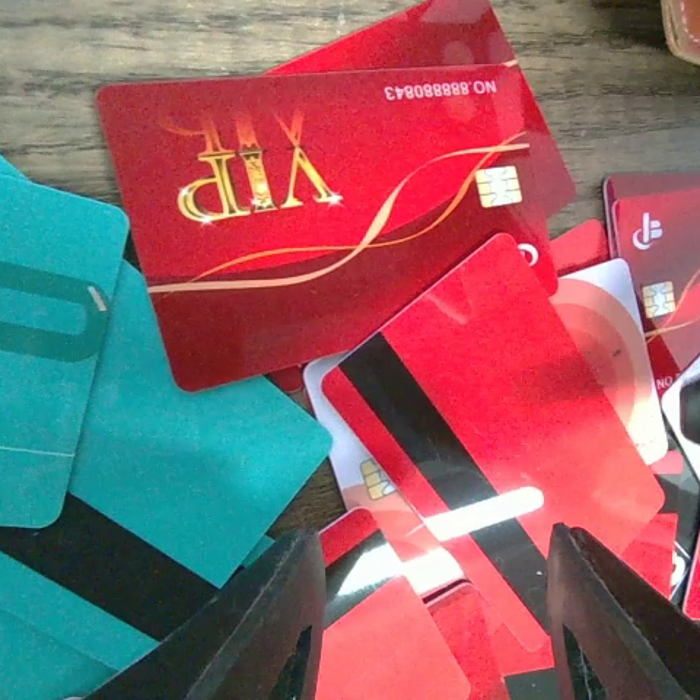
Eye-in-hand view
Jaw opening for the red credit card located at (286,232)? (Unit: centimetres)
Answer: 5.0
